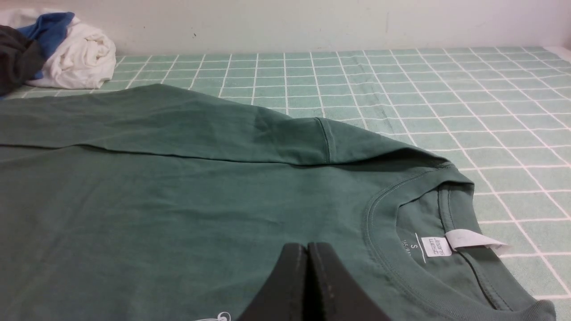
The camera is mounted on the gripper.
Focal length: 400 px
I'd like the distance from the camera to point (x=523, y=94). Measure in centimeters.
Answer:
around 55.5 cm
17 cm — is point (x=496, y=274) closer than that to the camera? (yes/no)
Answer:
no
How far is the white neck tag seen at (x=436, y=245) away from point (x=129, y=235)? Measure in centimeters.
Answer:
around 25.1 cm
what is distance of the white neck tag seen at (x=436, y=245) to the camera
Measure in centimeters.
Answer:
around 32.2 cm
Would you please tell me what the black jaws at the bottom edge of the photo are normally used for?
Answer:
Gripping and picking things up
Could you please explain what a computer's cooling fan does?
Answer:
It moves air through the computer to carry heat away from its parts.
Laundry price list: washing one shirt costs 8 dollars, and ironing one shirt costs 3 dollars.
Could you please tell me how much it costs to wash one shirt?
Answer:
8 dollars
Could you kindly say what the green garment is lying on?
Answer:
A white surface with grid lines
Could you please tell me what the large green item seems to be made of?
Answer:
Fabric
